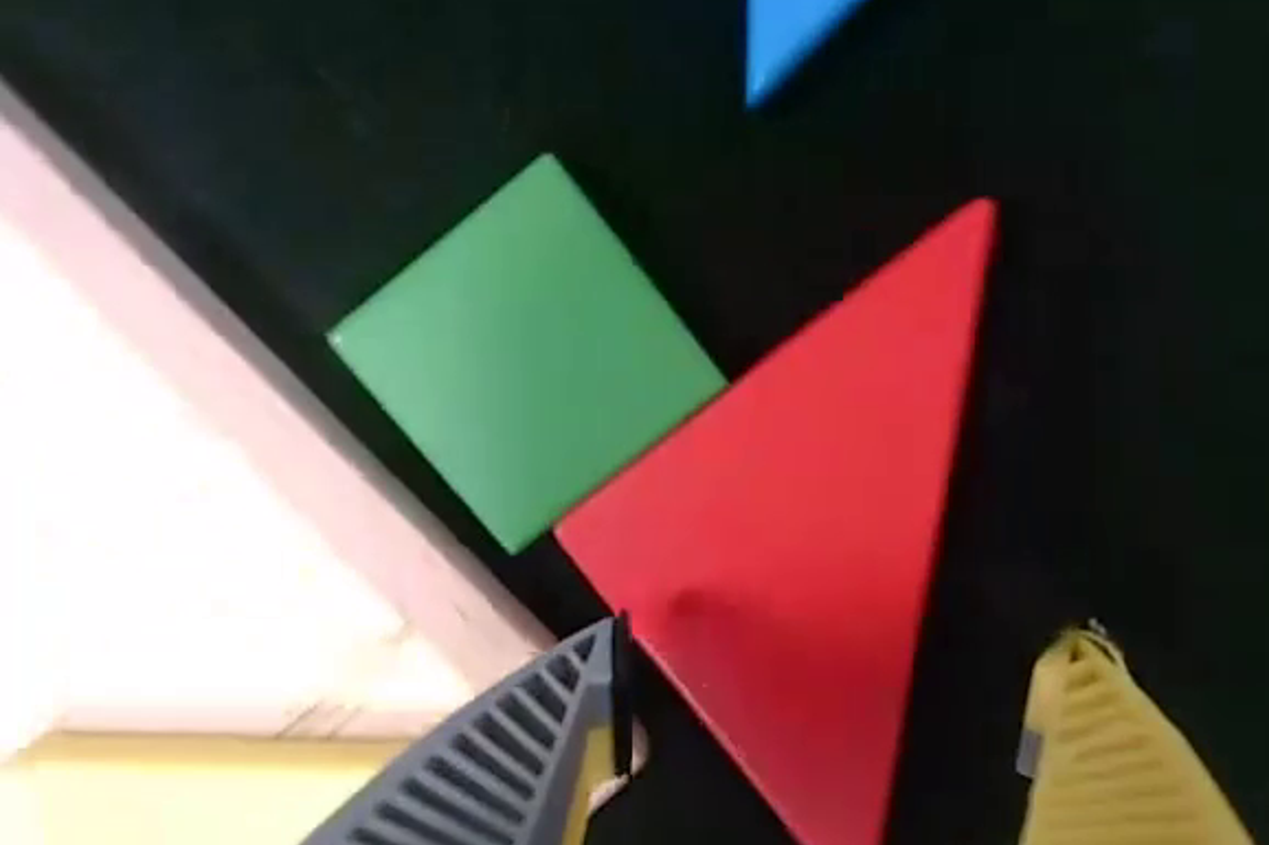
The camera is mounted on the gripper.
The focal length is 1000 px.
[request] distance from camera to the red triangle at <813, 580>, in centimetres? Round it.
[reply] Roughly 13 centimetres.
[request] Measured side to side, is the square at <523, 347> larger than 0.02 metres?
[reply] Yes.
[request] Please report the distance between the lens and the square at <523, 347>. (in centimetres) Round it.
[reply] Approximately 12 centimetres.
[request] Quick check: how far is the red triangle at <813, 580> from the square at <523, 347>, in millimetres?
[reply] Looks like 47 millimetres.
